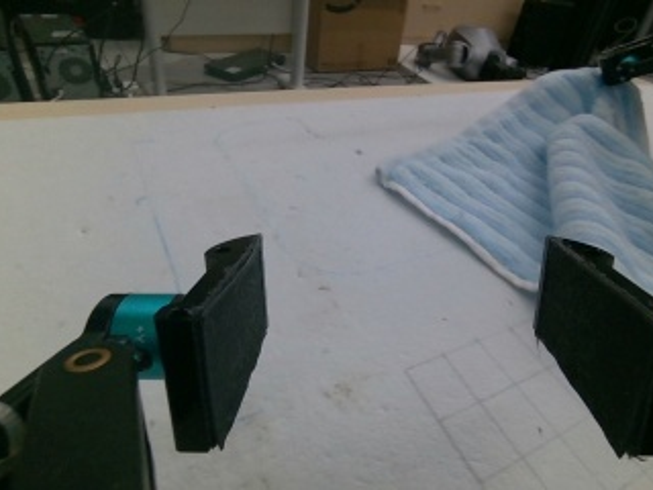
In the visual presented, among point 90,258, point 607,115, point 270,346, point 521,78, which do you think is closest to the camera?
point 270,346

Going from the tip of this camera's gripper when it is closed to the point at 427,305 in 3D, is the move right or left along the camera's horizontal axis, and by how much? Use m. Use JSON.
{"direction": "right", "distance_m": 0.030}

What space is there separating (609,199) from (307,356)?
21.4cm

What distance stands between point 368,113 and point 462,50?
7.752 ft

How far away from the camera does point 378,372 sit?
6.91 inches

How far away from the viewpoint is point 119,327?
78 mm

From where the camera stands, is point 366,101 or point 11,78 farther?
point 11,78

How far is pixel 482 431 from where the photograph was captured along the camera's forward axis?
0.159m

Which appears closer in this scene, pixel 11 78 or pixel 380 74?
pixel 11 78

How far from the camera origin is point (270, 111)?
363 mm

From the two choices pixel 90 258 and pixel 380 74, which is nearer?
pixel 90 258

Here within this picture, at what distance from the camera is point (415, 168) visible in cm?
31.2

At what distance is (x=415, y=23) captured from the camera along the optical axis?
272.2 cm

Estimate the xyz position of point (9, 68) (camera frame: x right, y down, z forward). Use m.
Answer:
(-0.825, -0.462, 1.216)

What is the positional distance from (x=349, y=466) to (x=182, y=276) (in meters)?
0.113

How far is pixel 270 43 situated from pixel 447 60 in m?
0.992

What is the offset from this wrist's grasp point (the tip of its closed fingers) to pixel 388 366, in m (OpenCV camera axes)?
(0.007, 0.042, 0.066)

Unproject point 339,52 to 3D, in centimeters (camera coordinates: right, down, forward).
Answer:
(7.6, -103.1, 236.5)

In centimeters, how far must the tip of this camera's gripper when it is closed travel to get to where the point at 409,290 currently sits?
10.5

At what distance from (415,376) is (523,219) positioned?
5.93 inches

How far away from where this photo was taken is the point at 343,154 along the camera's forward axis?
318mm

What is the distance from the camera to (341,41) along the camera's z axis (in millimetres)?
2330

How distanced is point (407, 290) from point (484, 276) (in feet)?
0.152

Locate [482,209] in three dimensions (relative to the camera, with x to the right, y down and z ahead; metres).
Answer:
(0.101, -0.023, 0.280)

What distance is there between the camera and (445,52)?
8.103ft

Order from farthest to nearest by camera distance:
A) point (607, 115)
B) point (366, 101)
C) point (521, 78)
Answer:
1. point (521, 78)
2. point (366, 101)
3. point (607, 115)

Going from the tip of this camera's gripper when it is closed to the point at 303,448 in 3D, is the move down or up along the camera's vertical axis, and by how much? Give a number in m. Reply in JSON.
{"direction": "down", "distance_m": 0.061}
